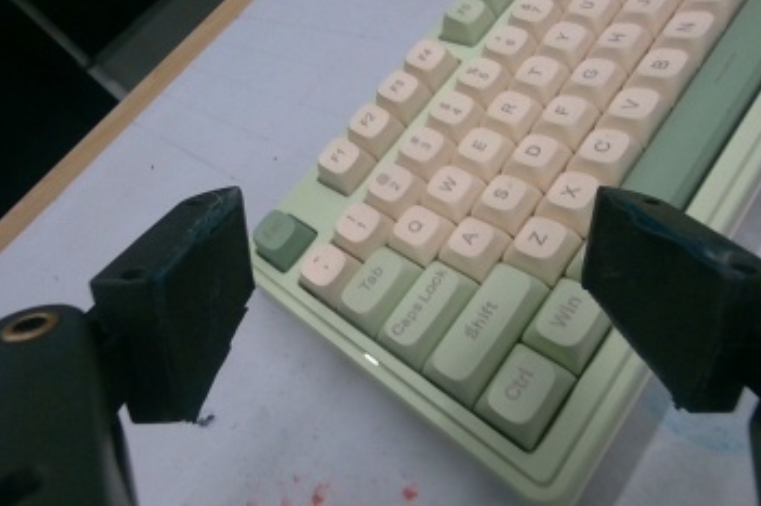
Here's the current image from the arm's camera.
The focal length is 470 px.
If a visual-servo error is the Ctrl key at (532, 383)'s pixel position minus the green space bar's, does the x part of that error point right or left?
left
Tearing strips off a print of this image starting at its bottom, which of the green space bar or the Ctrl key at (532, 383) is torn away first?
the Ctrl key
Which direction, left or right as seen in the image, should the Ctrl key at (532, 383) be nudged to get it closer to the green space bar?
right
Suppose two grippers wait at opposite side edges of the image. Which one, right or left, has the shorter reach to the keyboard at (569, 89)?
right
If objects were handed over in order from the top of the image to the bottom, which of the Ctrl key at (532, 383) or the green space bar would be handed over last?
the Ctrl key
